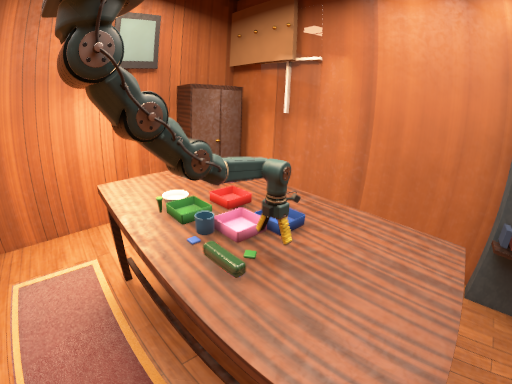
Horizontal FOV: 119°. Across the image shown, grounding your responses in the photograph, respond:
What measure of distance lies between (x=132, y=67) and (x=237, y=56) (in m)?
1.359

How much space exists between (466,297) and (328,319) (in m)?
1.914

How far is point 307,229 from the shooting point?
1.020m

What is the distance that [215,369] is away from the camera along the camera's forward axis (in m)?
0.885

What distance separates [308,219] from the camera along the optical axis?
1.111 m

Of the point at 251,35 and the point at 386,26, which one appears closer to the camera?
the point at 386,26

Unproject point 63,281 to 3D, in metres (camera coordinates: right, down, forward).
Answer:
(-1.549, 0.720, 1.464)

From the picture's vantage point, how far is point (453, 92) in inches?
55.85

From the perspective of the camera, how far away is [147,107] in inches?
15.08

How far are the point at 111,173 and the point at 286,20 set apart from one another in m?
2.550

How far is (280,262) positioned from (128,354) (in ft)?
3.532

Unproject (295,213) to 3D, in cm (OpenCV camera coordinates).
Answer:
(17.6, 9.6, 108.2)

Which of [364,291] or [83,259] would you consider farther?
[83,259]

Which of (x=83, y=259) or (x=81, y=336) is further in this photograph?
(x=83, y=259)

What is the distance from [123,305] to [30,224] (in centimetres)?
154.2

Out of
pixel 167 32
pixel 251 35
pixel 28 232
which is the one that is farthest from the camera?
pixel 251 35

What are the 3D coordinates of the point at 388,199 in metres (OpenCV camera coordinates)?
(1.236, 0.070, 2.070)

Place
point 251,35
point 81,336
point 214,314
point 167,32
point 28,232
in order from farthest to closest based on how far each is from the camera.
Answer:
point 251,35 > point 167,32 > point 28,232 > point 81,336 > point 214,314

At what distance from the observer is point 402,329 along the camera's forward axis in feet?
1.621

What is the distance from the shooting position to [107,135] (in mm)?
2234

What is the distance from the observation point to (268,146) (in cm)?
300.7

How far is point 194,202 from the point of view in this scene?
3.941 ft

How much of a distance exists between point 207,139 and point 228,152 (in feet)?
1.207
